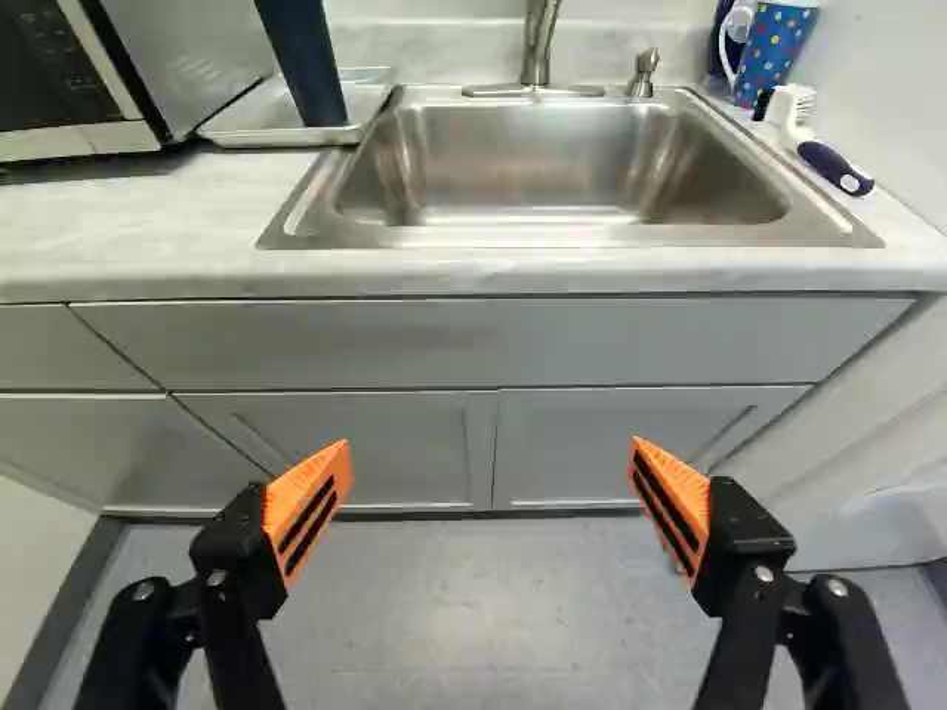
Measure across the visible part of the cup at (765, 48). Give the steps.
Actual size ≈ 7.6 cm
Endpoints: (747, 41), (794, 60)
Size in pixels = √((794 − 747)² + (60 − 41)²) = 51 px
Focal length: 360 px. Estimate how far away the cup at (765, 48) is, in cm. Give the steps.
Distance from the camera = focal length × actual size ÷ size in pixels = 360 × 7.6 ÷ 51 = 53.6 cm
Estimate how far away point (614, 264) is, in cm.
33.4
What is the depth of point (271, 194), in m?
0.409
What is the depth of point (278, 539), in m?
0.120
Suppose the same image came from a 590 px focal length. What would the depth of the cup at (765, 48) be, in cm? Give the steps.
Distance from the camera = focal length × actual size ÷ size in pixels = 590 × 7.6 ÷ 51 = 87.9 cm
